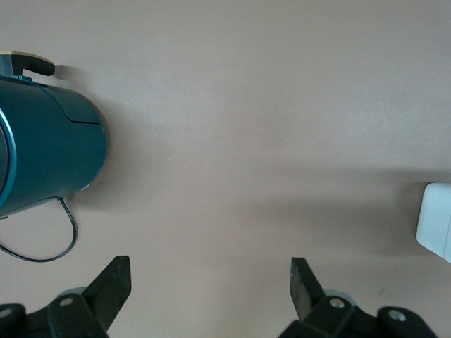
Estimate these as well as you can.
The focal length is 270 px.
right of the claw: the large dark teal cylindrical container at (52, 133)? nope
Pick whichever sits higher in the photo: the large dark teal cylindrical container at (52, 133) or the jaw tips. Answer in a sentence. The large dark teal cylindrical container at (52, 133) is higher in the photo.
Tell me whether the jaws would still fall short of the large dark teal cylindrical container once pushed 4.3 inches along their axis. yep
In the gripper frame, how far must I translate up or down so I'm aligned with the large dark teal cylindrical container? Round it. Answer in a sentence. In the wrist view, the vertical jog that puts the tool tip in line with the large dark teal cylindrical container is 4 inches up.
